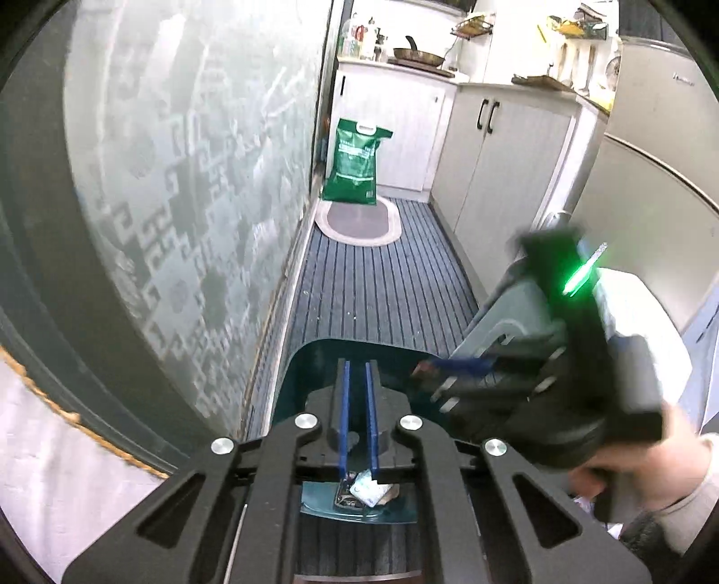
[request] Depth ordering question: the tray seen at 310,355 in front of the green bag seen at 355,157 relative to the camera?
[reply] yes
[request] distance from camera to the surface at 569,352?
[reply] around 0.08 m
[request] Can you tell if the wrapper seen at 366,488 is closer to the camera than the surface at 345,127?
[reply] yes
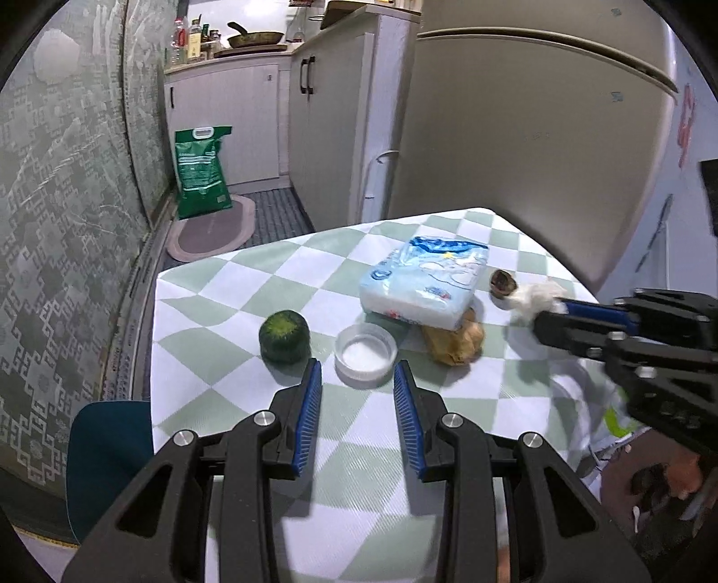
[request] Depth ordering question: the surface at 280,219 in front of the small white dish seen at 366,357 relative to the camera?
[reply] no
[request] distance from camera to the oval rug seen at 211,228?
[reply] around 1.01 m
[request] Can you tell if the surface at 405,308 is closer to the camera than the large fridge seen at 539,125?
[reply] yes
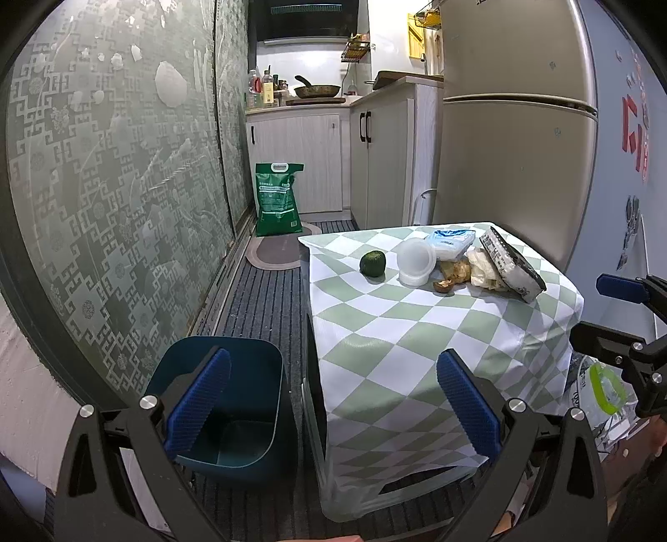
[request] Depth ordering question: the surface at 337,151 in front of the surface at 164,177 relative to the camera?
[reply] no
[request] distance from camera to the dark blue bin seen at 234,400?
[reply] around 0.48 m
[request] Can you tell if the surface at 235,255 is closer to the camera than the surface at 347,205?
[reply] yes
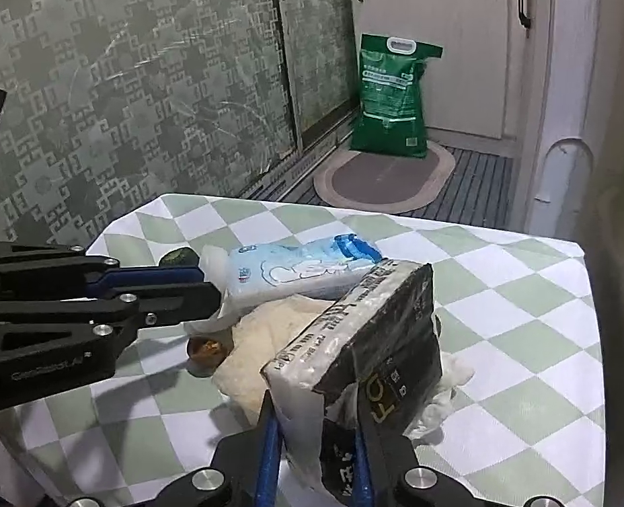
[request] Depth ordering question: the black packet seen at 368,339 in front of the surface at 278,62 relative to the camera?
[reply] yes
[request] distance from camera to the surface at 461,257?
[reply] around 0.23 m
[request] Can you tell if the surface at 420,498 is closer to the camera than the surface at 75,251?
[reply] yes
